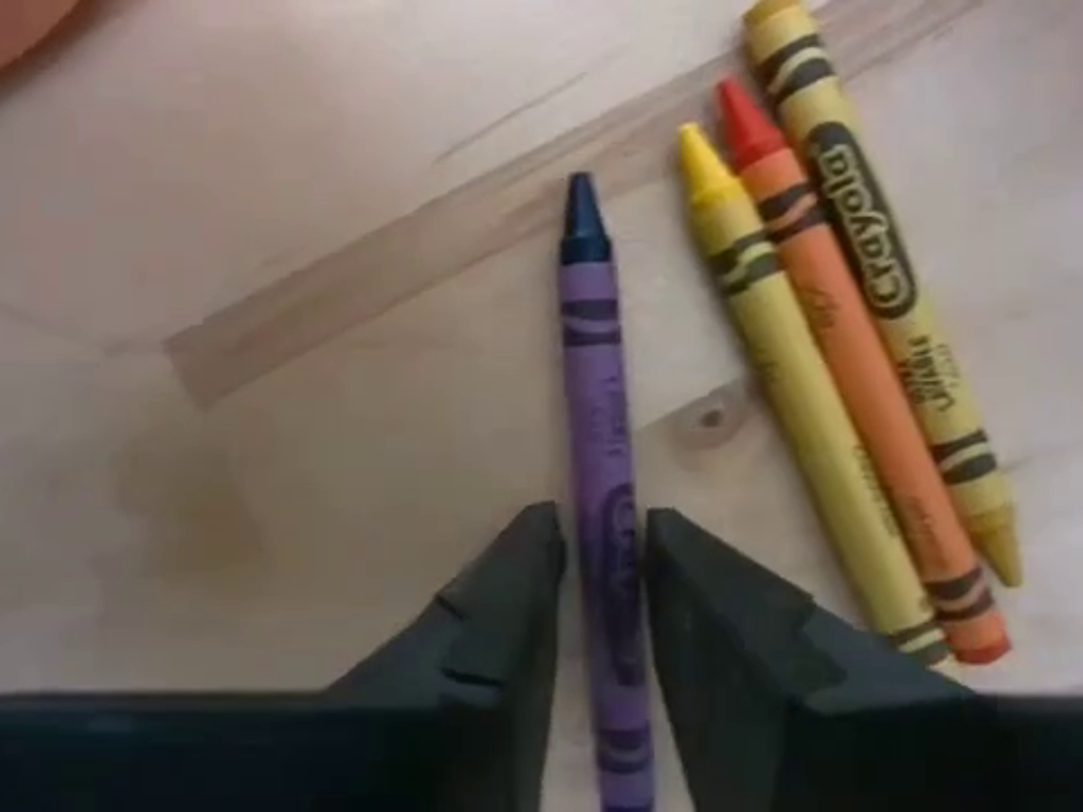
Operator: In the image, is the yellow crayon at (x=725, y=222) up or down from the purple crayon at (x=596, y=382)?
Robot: up
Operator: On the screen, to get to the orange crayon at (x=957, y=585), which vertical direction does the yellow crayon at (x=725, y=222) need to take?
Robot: down
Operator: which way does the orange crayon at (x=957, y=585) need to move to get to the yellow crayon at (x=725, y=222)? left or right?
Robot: left
